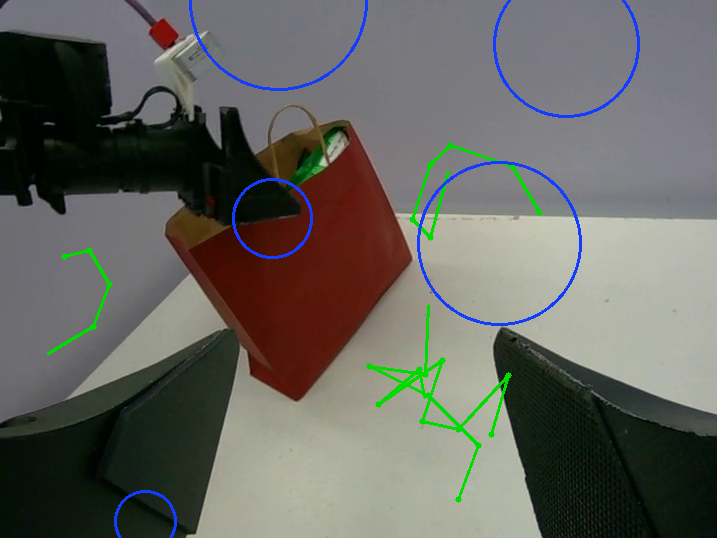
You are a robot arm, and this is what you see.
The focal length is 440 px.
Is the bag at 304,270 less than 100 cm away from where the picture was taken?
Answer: yes
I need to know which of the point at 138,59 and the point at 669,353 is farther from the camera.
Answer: the point at 138,59
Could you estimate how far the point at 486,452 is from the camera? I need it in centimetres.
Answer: around 48.1 cm
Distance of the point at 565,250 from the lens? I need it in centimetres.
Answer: around 66.9 cm
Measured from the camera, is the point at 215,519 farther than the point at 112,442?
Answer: yes
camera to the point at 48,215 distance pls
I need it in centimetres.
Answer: around 75.4 cm
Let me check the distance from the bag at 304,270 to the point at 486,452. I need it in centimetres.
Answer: around 30.2 cm
